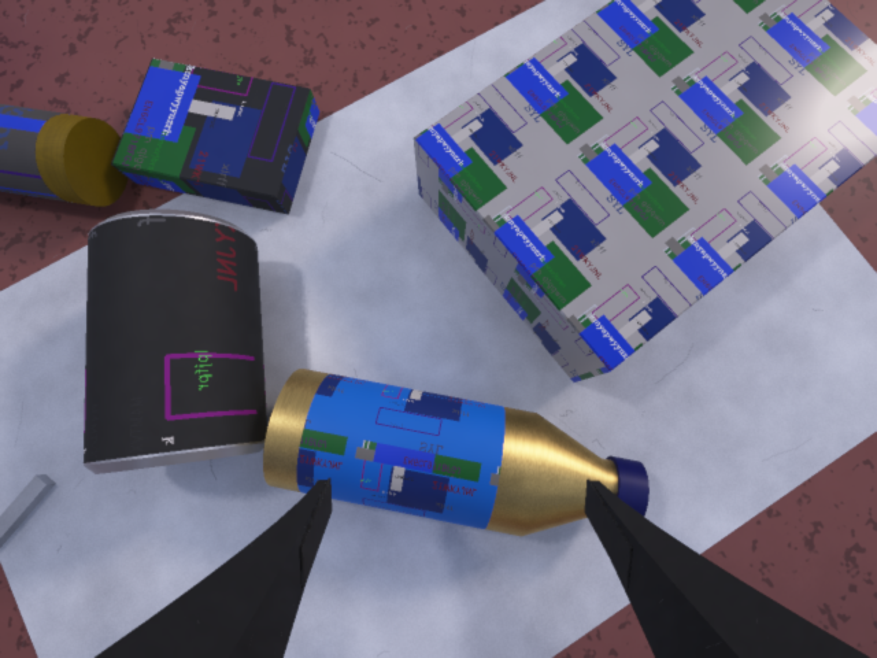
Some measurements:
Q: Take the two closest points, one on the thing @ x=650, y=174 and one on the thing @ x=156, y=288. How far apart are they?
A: Approximately 92 millimeters
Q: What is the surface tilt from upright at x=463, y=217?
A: Approximately 0 degrees
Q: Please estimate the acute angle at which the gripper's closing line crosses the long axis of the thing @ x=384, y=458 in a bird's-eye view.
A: Approximately 10 degrees
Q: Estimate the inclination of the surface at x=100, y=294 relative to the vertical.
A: Approximately 64 degrees
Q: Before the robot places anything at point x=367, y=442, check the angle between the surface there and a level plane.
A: Approximately 3 degrees
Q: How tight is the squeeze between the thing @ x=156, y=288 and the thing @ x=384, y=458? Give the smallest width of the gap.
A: Approximately 7 millimeters
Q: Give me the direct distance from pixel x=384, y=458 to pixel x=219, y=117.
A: Approximately 214 millimeters
